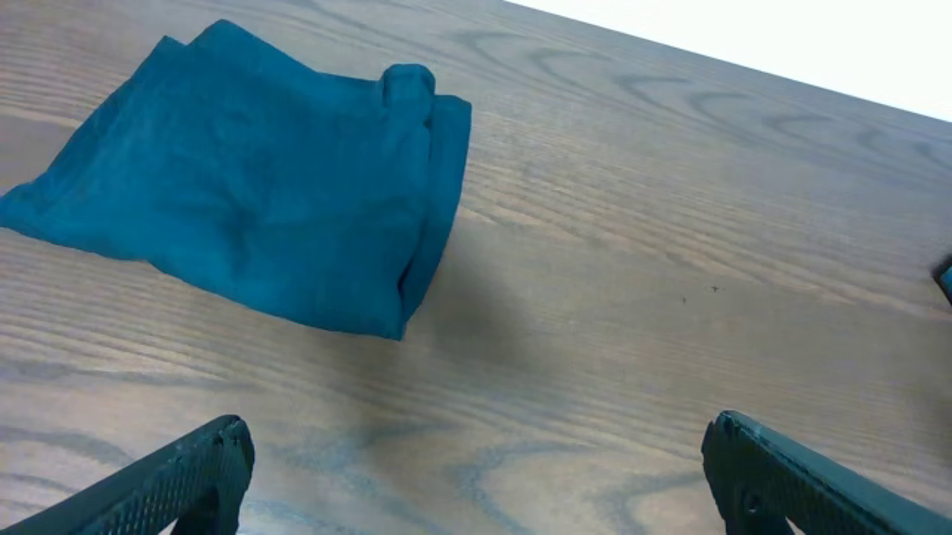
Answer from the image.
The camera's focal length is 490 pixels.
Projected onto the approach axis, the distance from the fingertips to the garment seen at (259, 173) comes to 309 mm.
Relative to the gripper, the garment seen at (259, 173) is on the left.
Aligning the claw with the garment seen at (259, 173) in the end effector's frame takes 176 mm left and 29 mm down.
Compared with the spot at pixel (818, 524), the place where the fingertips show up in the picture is higher.
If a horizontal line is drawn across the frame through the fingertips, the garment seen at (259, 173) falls above it.
